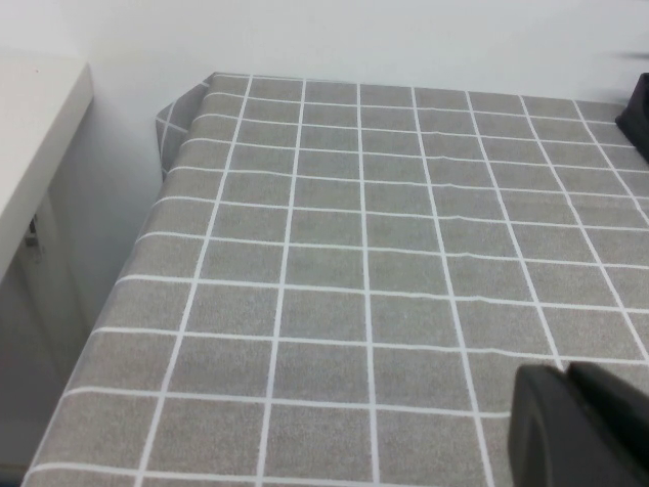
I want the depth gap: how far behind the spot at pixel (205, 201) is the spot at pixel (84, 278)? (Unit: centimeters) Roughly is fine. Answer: The spot at pixel (84, 278) sits 33 cm further back.
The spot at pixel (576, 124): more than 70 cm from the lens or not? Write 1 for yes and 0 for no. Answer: 0
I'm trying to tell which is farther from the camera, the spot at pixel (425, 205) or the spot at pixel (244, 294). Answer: The spot at pixel (425, 205) is more distant.
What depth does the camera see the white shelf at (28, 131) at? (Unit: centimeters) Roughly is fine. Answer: Depth: 48 cm.
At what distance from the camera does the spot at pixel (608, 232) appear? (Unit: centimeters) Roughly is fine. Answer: Its depth is about 43 cm.
